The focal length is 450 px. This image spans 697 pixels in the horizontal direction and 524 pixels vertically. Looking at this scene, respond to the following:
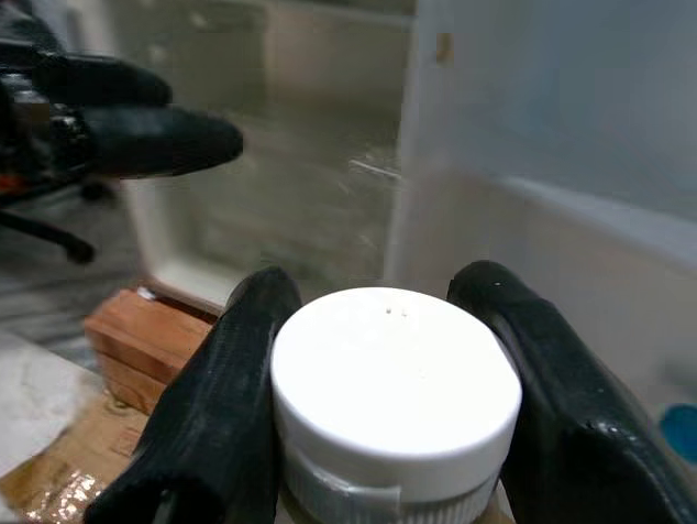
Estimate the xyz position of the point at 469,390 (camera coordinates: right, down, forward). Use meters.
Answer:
(0.017, 0.018, 0.063)

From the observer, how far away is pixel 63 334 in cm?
89.7

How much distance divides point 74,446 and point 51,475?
0.155 ft

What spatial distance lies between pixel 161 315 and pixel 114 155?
60.0cm

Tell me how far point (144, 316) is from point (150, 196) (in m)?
0.21

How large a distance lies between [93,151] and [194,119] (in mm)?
47

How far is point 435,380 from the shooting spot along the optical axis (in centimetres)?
6.4

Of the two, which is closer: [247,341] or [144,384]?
[247,341]

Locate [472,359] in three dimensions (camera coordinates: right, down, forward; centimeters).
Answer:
(1.9, 1.5, 6.8)

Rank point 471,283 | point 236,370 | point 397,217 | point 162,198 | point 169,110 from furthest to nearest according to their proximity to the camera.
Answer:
point 162,198
point 397,217
point 169,110
point 471,283
point 236,370

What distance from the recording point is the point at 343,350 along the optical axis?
0.225 ft

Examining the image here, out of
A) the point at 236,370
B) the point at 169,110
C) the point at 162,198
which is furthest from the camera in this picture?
the point at 162,198

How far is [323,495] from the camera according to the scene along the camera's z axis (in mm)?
61

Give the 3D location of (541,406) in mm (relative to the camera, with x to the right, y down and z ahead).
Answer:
(26, 19, 60)

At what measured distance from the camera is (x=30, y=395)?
0.80 metres

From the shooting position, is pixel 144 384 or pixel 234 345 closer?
pixel 234 345

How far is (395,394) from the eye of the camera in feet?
0.20

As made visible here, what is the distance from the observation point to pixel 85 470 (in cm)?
70.8

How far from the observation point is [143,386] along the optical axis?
2.338 ft

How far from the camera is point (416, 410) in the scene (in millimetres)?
60

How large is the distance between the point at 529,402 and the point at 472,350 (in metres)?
0.01

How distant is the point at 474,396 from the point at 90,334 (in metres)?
0.75

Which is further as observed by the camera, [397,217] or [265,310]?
[397,217]
